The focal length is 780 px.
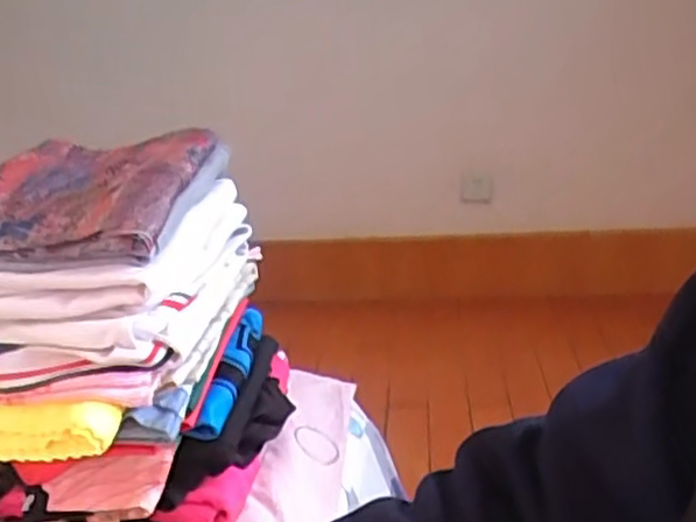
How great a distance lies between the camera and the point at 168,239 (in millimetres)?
637

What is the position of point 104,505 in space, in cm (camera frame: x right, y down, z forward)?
(-20.1, 20.1, 64.3)

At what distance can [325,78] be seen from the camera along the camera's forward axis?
948 millimetres

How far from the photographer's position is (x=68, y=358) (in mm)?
601

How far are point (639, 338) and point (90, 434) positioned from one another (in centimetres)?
162.0

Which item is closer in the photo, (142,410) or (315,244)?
(142,410)

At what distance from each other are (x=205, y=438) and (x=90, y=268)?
17.5 cm

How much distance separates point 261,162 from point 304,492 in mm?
500

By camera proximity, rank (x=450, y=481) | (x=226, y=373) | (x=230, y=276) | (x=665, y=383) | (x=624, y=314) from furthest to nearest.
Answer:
(x=624, y=314), (x=230, y=276), (x=226, y=373), (x=450, y=481), (x=665, y=383)

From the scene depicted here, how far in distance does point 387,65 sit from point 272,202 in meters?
0.335

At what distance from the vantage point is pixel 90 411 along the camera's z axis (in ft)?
1.932

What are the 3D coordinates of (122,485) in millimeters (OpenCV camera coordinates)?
(-185, 184, 640)

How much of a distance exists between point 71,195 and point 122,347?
154mm

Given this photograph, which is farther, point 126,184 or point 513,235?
point 513,235

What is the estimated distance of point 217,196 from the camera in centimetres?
77.3

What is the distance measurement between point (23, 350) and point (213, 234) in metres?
0.196

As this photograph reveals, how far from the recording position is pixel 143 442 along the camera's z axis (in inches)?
24.70

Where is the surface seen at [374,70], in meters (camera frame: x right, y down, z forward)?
(0.034, -0.245, 1.007)

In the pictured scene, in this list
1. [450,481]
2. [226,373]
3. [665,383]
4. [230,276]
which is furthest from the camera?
[230,276]

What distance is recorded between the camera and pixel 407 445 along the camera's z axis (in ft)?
5.727

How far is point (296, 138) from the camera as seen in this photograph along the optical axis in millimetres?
1091

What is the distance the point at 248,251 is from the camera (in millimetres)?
848

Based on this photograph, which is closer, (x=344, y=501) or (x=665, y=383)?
(x=665, y=383)
